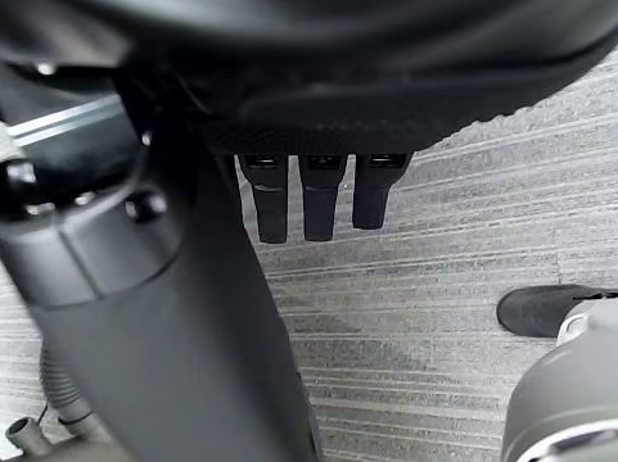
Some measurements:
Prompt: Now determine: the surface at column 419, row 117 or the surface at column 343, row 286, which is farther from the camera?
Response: The surface at column 343, row 286

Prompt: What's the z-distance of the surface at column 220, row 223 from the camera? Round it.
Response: 0.06 m

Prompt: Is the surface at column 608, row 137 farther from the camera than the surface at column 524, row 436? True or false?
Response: True

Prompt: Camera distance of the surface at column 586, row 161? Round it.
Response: 0.53 m

